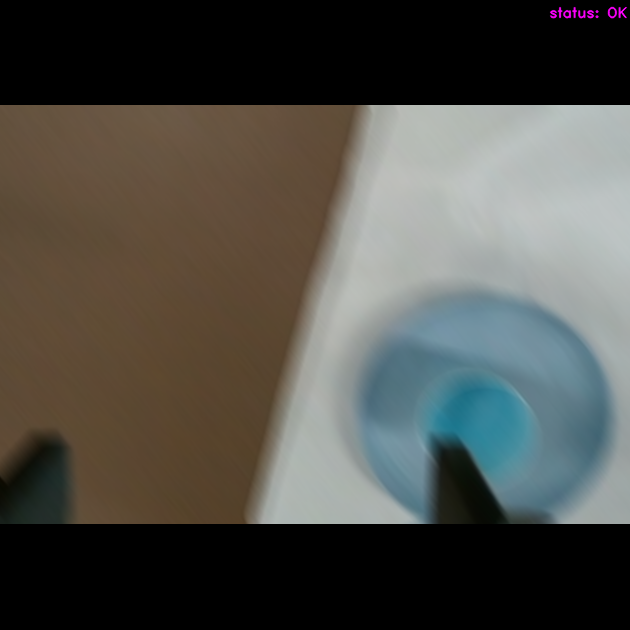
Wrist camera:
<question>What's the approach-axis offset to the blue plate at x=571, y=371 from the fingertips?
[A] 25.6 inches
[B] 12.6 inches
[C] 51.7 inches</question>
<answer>B</answer>
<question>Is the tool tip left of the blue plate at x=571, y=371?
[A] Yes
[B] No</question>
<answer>A</answer>
